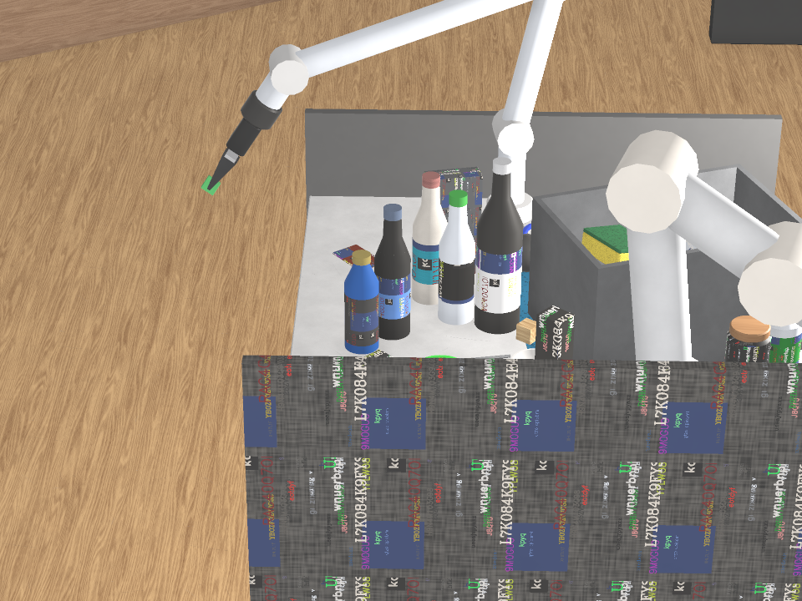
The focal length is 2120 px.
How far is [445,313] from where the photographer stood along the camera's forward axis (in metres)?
3.551

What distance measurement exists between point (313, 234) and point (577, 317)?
64.6cm

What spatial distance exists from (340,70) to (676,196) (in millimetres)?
3688

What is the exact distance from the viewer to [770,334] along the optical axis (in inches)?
131.85

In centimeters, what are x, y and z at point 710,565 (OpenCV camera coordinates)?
(41.0, 35.2, 281.3)

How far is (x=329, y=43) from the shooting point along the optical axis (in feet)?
12.047

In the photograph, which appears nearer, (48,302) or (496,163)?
(496,163)

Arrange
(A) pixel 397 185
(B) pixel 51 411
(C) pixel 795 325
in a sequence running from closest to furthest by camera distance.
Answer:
(C) pixel 795 325, (A) pixel 397 185, (B) pixel 51 411

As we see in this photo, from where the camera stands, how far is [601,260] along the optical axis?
341.3cm

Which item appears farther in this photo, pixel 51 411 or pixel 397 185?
pixel 51 411

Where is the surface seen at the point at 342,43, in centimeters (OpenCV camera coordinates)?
(-10.0, -44.4, 366.6)

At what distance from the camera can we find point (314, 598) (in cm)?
285.2

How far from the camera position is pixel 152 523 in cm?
446.8

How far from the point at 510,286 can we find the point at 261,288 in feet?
6.351

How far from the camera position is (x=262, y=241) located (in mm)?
5569

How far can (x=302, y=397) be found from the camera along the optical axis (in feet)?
8.840

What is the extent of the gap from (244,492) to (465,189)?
3.967 ft

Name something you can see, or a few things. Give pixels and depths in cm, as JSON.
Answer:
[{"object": "bottle", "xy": [427, 241], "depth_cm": 355.4}]
